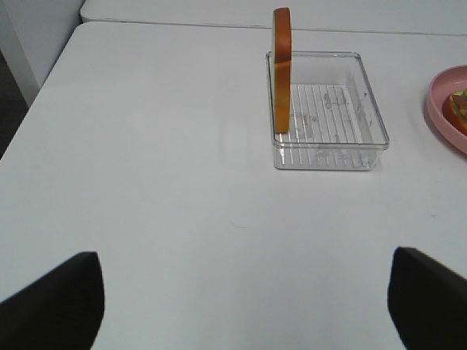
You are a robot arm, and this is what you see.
Question: In the end effector's frame, what is the left/right and up/down move toward the bread slice at (281, 28) in millimetres?
Answer: Shift it 47 mm to the right and 68 mm up.

Question: how far in front of the tool tip is the bread slice at (281, 28), along the approach
Report lengths in millimetres.
Answer: 379 mm ahead.

